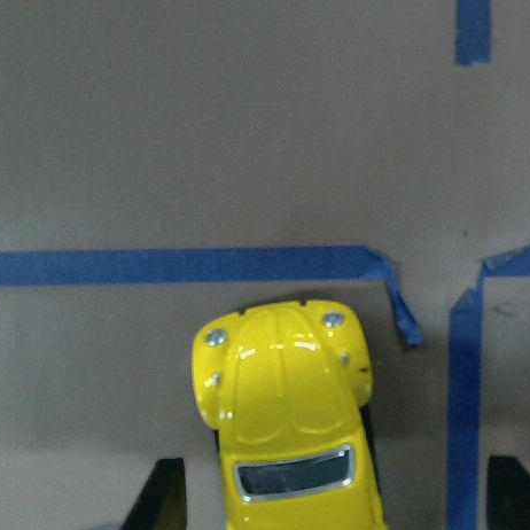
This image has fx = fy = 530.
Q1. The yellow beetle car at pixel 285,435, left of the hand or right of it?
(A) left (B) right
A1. (A) left

